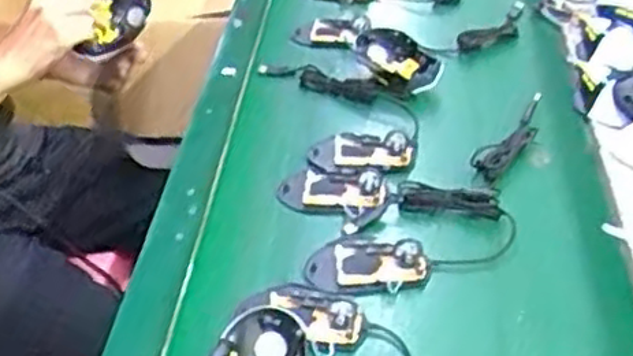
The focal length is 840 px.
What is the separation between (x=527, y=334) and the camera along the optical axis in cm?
69.2

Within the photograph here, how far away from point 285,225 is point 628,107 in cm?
39.2

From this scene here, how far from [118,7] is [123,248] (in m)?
0.330

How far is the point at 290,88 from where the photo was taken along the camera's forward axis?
1.018 metres

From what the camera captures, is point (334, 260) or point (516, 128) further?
point (516, 128)

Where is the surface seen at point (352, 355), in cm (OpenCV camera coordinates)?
(2.9, 14.4, 68.2)

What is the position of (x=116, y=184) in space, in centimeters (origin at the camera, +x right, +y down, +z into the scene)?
(-27.9, 0.9, 118.5)

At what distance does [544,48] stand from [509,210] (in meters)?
0.299

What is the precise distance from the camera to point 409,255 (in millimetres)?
741

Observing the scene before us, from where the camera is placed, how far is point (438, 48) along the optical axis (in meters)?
1.046

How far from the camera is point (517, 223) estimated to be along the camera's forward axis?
806 millimetres

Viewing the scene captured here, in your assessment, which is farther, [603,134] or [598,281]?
[603,134]

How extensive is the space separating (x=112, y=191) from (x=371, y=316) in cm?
57.9

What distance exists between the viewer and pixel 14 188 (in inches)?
42.27

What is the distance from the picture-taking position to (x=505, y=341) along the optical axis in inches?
26.96

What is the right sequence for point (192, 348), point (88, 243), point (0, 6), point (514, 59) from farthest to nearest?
point (0, 6), point (88, 243), point (514, 59), point (192, 348)

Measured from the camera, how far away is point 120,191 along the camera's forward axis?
118.3 centimetres

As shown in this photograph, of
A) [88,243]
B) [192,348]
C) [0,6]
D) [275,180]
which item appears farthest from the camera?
[0,6]

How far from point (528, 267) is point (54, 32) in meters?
0.595

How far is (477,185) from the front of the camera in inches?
33.10

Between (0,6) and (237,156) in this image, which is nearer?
(237,156)

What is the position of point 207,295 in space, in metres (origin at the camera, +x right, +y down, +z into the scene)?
(-0.100, 0.107, 0.769)

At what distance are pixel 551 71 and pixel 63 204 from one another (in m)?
0.688
